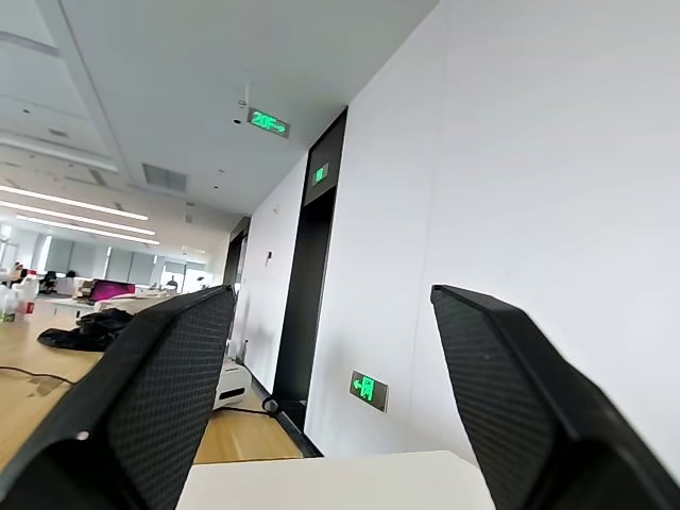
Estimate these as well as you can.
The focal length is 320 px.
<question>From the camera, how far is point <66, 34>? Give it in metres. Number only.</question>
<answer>1.849</answer>
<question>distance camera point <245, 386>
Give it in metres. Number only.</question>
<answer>0.629</answer>
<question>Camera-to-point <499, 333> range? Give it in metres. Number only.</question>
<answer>0.067</answer>
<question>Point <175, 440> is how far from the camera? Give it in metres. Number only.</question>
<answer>0.070</answer>
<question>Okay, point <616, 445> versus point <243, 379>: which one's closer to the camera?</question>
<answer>point <616, 445></answer>
